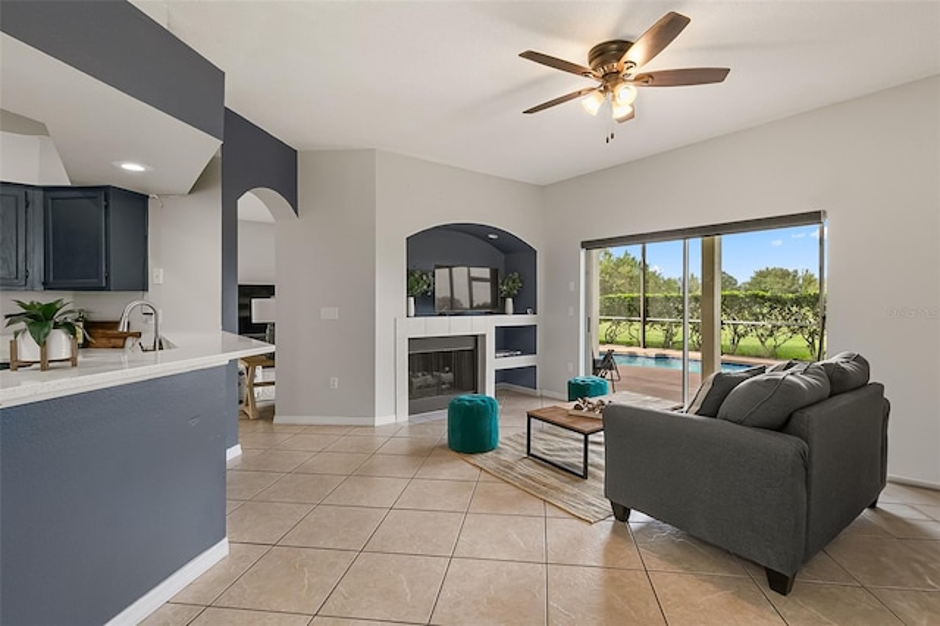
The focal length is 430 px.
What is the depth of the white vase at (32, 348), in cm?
177.8
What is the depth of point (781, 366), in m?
2.723
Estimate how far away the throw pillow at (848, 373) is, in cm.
238.4
